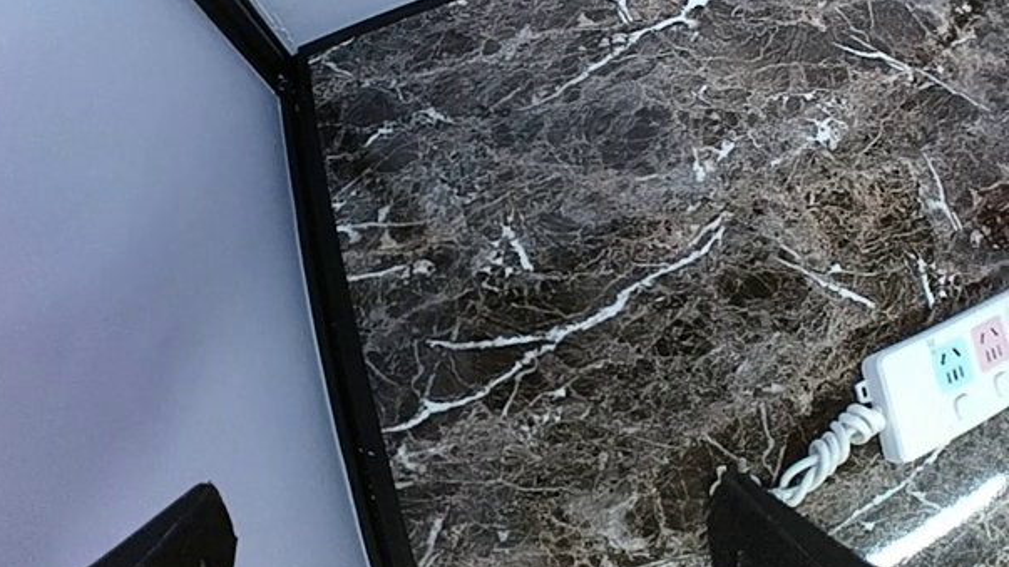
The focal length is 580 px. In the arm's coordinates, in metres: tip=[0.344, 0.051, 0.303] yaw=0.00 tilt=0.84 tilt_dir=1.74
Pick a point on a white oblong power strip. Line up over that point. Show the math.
White oblong power strip: at (939, 382)
Where the gripper would land: (553, 464)
Offset right in the image ≈ 0.274 m
Offset up in the image ≈ 0.017 m
Image right, in the arm's axes = (cos(yaw), sin(yaw)) = (cos(0.00), sin(0.00)) = (1.000, 0.000)
Image up, in the arm's axes = (-sin(yaw), cos(yaw)) = (0.000, 1.000)
Move = offset right × image right + offset up × image up = 0.274 × (1.000, 0.000) + 0.017 × (0.000, 1.000) = (0.274, 0.017) m
Goal = tip + move = (0.344, 0.051) + (0.274, 0.017) = (0.618, 0.068) m
Distance to move = √(0.274² + 0.017²) = 0.275 m
Lined up before moving (within 0.02 m)? 0.275 ≥ 0.02, so no
